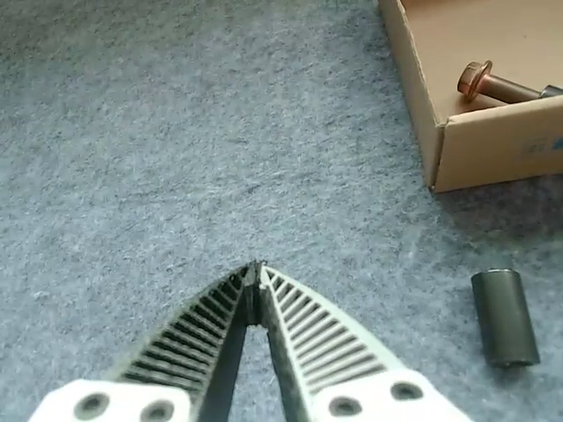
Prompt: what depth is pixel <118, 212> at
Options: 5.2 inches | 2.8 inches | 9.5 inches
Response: 9.5 inches

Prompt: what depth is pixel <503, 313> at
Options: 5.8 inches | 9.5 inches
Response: 5.8 inches

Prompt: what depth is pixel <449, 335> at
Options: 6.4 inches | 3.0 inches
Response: 6.4 inches

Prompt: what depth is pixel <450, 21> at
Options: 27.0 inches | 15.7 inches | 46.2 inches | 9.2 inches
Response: 9.2 inches

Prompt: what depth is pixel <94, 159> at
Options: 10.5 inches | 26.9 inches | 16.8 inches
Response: 10.5 inches

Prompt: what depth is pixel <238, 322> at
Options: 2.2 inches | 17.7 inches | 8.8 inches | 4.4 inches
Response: 4.4 inches

